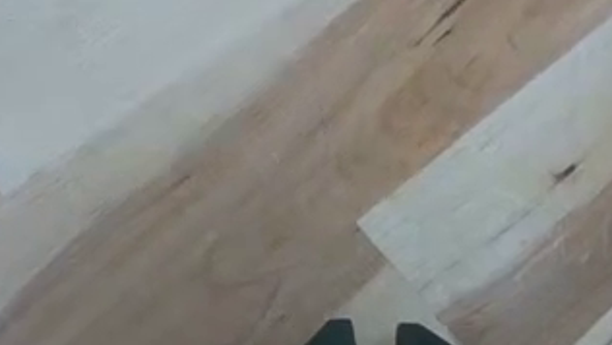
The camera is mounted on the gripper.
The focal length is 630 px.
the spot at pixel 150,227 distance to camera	11cm
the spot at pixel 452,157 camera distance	12cm
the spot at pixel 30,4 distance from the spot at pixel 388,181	8cm
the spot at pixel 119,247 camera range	11cm
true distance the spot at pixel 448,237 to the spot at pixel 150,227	5cm
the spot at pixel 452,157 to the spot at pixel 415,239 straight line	2cm
